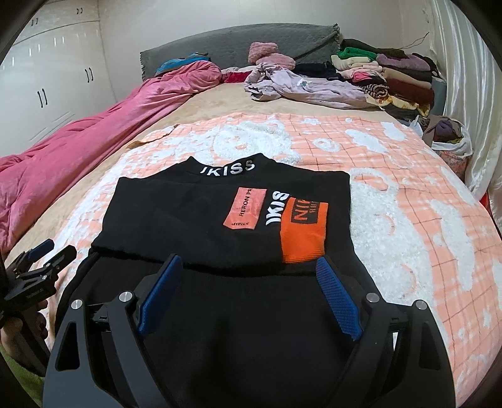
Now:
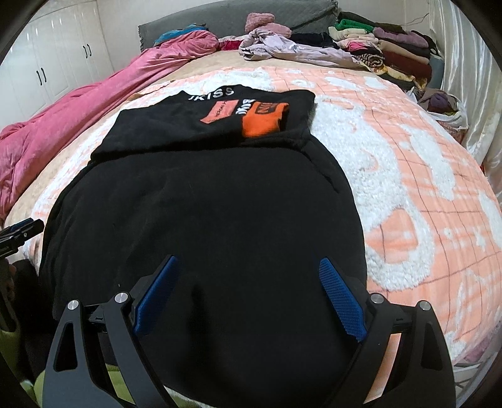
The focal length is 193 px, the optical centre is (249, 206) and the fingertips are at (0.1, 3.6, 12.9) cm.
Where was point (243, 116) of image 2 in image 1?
[279, 231]
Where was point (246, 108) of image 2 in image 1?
[279, 210]
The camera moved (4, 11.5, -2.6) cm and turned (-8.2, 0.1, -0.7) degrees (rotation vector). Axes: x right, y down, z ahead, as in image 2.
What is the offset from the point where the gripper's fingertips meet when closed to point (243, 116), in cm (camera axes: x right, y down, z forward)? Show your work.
Same point in image 1: (279, 231)
Lens distortion: too large to triangulate
Depth ~ 23.3 cm
Right of the camera ~ -0.8 cm
Down from the camera ~ -11.8 cm
From the fingertips = (right, down, depth) - fingertips = (-0.8, -11.8, 23.3) - (0.1, 3.6, 12.9) = (-0.9, -15.4, 10.4) cm
Between the fingers? no
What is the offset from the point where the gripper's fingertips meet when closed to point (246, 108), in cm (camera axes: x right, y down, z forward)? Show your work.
Same point in image 1: (279, 210)
Lens distortion: too large to triangulate
Depth ~ 25.4 cm
Right of the camera ~ -0.5 cm
Down from the camera ~ -14.2 cm
From the fingertips = (right, down, depth) - fingertips = (-0.5, -14.2, 25.4) - (0.1, 3.6, 12.9) = (-0.6, -17.8, 12.5) cm
Between the fingers? no
